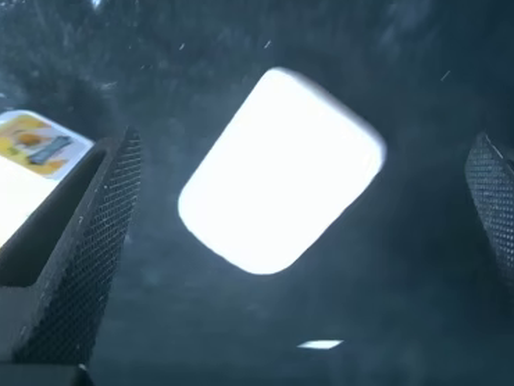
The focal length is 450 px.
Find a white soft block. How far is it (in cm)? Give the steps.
Pixel: (293, 160)
Endpoints: (221, 135), (333, 219)
Apparent span = sqrt((333 - 221)^2 + (219 - 135)^2) = 140 px
Physical span: about 5.9 cm
Distance = focal length * physical span / apparent span = 450 * 5.9 / 140 = 19.0 cm
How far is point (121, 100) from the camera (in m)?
0.205
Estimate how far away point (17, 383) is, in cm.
6.0
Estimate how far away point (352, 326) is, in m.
0.243
